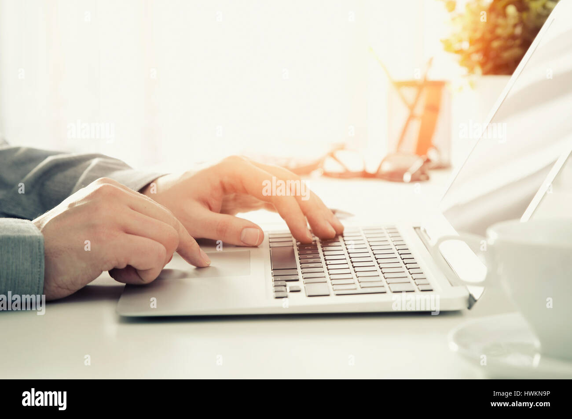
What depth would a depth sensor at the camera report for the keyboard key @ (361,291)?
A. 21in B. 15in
A
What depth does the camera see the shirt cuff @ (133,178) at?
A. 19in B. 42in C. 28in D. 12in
C
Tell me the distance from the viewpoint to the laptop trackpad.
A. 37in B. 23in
B
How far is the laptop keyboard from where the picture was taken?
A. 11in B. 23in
B
